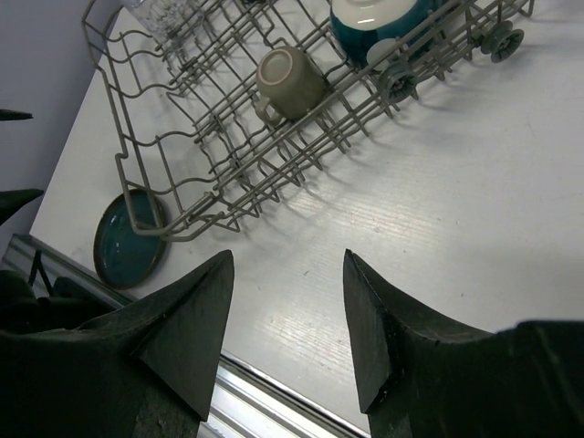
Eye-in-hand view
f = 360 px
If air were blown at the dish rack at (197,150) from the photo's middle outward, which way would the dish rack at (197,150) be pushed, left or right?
left
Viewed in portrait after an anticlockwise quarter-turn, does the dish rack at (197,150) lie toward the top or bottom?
bottom
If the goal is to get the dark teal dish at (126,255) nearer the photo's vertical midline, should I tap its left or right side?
left
